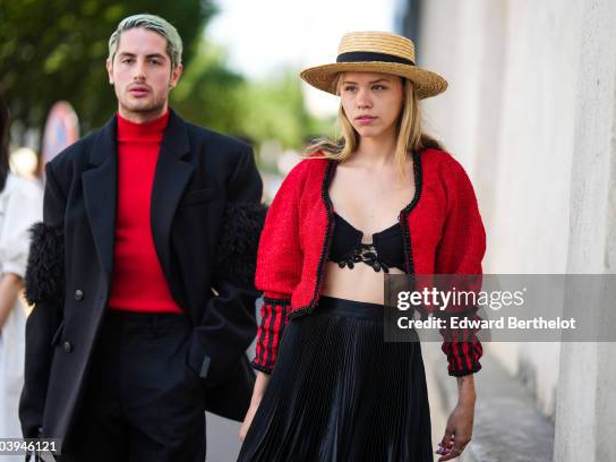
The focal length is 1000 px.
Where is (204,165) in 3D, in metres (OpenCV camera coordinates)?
(-0.41, -0.26, 3.98)

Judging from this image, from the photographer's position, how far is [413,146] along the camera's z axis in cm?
329

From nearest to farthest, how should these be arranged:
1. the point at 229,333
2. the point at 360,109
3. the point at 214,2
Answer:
1. the point at 360,109
2. the point at 229,333
3. the point at 214,2

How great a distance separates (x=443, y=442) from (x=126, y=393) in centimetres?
127

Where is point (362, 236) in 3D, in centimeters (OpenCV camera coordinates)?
(17, 2, 316)

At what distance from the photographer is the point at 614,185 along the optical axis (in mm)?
3079

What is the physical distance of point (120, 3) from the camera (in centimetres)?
2082

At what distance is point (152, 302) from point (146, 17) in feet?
3.71

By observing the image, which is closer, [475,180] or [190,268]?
[190,268]

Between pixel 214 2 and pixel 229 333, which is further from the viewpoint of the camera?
pixel 214 2

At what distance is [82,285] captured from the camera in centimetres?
385

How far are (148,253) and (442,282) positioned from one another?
1.23 m

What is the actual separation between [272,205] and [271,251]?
0.16 m

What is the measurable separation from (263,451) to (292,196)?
0.83 m

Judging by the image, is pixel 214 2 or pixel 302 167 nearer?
pixel 302 167

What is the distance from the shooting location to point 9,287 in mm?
4636

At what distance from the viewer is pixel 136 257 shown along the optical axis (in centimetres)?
383

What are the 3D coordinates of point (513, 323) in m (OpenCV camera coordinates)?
(1.03, 0.46, 4.97)

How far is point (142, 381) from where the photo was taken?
148 inches

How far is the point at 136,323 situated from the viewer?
12.5 ft

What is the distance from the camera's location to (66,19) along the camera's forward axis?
18.4 m

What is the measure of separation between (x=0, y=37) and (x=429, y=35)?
764 cm

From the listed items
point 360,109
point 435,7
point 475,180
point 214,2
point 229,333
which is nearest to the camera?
point 360,109
